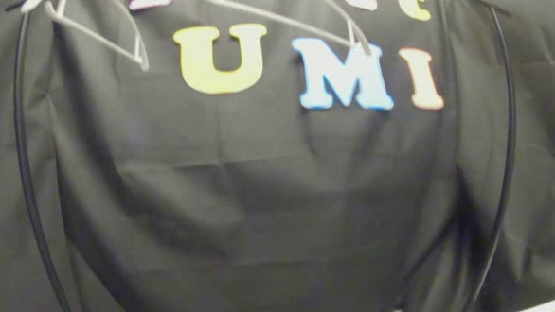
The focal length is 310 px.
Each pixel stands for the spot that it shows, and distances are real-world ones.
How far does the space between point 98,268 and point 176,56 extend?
908 millimetres

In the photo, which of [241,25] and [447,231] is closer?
[241,25]

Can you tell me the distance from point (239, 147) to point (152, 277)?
1.931 feet

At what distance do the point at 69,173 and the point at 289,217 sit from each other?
2.517ft

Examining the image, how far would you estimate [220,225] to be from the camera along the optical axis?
0.934 metres

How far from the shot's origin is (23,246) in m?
0.627

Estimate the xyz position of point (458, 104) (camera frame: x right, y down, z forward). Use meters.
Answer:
(0.772, -0.288, 1.118)

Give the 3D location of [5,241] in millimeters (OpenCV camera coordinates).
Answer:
(-767, 232, 567)

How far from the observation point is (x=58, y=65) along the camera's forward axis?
84.9cm

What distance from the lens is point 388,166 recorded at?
1050 mm

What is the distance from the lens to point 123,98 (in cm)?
92.7

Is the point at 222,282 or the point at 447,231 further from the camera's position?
the point at 447,231

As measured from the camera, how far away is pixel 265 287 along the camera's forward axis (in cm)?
95.3

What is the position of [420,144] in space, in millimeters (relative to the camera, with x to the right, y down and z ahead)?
(555, -75, 1088)

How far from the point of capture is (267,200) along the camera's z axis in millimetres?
962

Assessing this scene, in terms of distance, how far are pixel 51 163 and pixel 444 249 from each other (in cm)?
160.0

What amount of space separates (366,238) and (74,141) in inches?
43.53

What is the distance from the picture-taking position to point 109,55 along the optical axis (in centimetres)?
92.2

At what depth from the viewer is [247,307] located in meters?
0.942

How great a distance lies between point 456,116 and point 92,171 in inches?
56.01

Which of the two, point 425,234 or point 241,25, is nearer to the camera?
point 241,25
